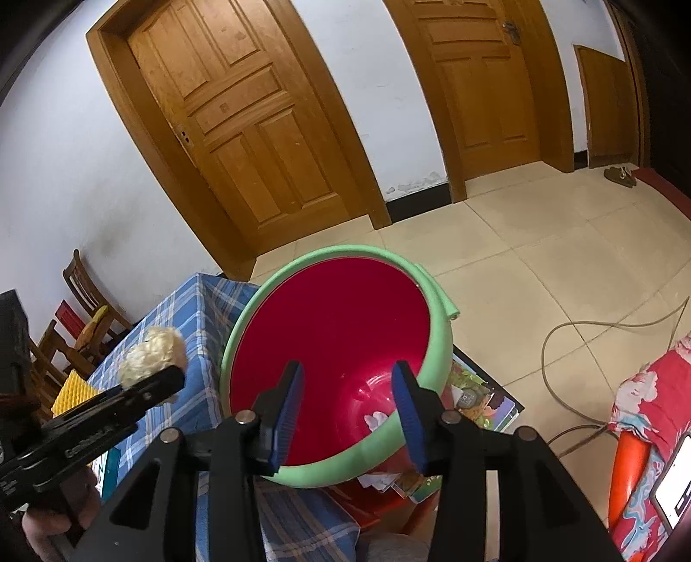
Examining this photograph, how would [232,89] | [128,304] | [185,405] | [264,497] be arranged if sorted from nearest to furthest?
[264,497] → [185,405] → [232,89] → [128,304]

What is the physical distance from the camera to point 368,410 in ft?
1.35

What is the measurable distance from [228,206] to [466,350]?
1454 mm

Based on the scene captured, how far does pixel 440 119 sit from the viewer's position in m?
0.95

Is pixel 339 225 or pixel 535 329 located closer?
pixel 535 329

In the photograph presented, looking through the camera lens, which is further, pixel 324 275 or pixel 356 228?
pixel 356 228

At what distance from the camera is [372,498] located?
30.9 cm

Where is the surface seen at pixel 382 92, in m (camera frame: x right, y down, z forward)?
(0.159, -0.896, 0.878)

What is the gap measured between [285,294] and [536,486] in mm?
315

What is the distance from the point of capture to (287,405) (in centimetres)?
8.9

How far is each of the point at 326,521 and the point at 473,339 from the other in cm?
69.2

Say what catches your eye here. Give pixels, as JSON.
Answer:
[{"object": "cable", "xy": [574, 323]}]

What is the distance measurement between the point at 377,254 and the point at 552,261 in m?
0.92

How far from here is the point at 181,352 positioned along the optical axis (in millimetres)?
169

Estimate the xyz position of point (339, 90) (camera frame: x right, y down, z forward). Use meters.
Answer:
(-0.029, -0.888, 0.860)

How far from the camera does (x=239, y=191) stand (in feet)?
4.47

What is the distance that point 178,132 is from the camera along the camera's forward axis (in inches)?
41.36

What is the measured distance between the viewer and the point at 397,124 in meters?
0.98
